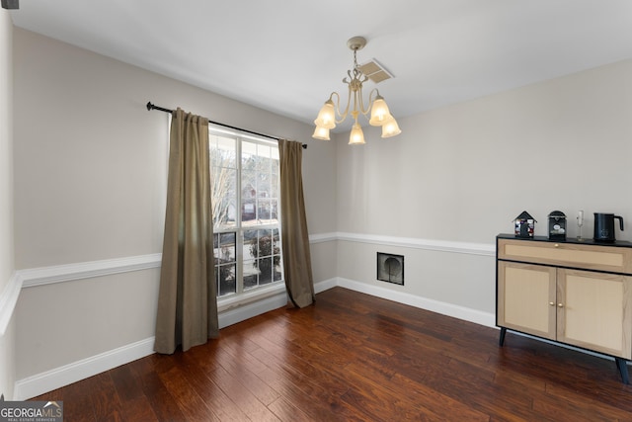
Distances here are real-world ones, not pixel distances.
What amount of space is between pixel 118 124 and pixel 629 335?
441 cm

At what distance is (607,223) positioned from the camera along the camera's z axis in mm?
2131

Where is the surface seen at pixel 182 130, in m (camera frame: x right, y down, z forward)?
(-1.27, -0.76, 2.46)

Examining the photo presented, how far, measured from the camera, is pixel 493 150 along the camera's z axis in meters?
2.90

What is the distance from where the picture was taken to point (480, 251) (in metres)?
2.96

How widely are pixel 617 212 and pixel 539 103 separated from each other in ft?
4.01

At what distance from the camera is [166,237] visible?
2.37 m

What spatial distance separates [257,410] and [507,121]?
3542mm

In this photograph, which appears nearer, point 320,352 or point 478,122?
point 320,352

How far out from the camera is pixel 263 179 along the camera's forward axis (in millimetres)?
3365

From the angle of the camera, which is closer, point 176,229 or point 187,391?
point 187,391

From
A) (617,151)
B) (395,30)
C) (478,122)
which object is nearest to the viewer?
(395,30)

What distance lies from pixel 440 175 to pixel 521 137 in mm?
864

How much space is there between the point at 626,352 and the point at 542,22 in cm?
249

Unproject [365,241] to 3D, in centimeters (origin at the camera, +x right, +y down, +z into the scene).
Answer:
(78, 48, 402)

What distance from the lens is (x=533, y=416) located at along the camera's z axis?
1659mm

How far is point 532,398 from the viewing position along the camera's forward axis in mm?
1817

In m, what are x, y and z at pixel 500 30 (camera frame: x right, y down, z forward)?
(1.31, -1.29, 1.84)

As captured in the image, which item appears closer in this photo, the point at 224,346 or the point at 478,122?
the point at 224,346

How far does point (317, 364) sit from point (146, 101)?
110 inches

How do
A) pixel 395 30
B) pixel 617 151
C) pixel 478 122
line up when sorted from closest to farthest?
1. pixel 395 30
2. pixel 617 151
3. pixel 478 122

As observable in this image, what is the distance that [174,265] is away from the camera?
7.80 ft

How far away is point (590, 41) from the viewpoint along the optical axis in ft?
6.43
